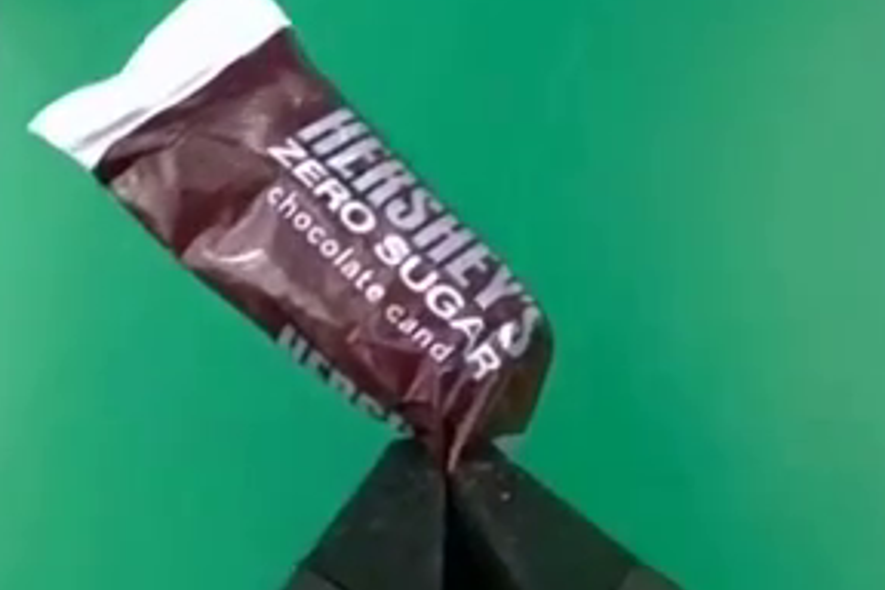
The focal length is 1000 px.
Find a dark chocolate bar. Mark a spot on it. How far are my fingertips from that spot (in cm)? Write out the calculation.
Where the fingertips would meet: pixel (426, 504), depth ≈ 10.9 cm
Dark chocolate bar: pixel (268, 188), depth ≈ 10.3 cm
Ahead = object depth - fingertip depth = 10.3 - 10.9 = -0.6 cm
Right of the fingertips ≈ -1.7 cm
Down from the fingertips ≈ -3.3 cm
Straight-line distance = sqrt(ahead^2 + right^2 + down^2) = sqrt((-0.6)^2 + (-1.7)^2 + (-3.3)^2) = 3.8 cm
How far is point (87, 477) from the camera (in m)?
0.247
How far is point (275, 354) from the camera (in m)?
0.237
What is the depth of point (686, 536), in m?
0.207
